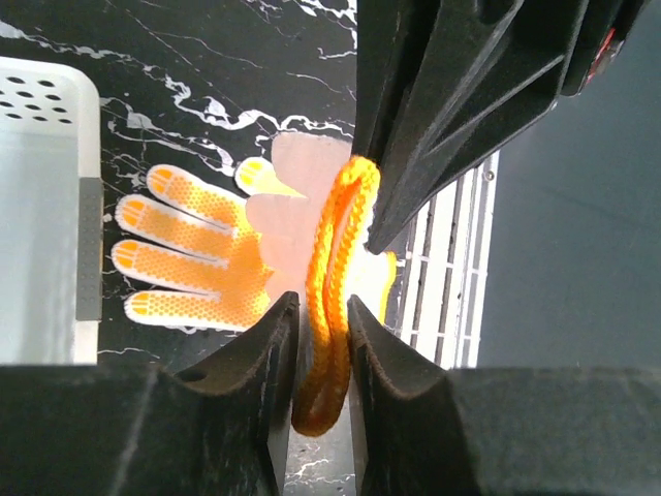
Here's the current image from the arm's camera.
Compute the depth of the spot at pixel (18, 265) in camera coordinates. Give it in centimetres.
27.6 centimeters.

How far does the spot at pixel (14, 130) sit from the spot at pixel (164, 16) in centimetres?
14.8 centimeters.

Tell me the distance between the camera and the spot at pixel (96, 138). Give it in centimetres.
22.9 centimeters.

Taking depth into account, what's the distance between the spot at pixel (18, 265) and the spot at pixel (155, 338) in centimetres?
10.5 centimeters.

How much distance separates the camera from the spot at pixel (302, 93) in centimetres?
36.9 centimeters.

